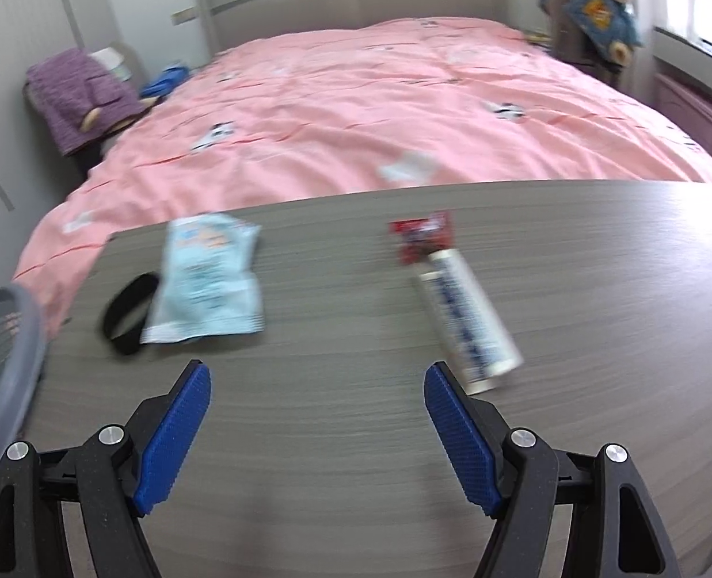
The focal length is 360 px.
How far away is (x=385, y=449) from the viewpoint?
0.500 feet

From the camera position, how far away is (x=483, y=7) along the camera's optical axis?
5.005ft

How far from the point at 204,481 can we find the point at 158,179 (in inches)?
21.10

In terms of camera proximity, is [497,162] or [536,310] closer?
[536,310]

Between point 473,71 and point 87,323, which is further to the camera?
point 473,71

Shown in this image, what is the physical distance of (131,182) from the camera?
1.743ft

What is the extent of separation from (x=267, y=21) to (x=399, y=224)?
6.762 ft

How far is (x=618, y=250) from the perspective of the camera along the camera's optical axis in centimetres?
21.3

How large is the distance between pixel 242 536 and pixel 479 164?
43.8 centimetres

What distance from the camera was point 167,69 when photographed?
1.653 meters

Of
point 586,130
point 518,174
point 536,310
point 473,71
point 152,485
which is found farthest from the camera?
point 473,71

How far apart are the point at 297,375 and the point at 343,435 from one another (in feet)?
0.140

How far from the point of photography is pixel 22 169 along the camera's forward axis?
0.937 meters

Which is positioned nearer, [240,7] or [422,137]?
[422,137]

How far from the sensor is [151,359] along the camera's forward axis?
196 mm

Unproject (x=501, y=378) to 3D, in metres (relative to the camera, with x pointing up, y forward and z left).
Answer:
(-0.046, 0.168, -0.076)

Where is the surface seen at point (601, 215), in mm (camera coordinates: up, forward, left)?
(57, 239, -207)

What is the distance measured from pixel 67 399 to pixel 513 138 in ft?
1.921

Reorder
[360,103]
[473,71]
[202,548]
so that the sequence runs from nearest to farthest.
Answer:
[202,548], [360,103], [473,71]

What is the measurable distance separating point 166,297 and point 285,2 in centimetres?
210.6

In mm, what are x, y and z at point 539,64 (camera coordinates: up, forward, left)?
(730, 886, -638)

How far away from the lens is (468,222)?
248 millimetres

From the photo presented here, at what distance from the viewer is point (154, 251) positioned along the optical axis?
0.269 m
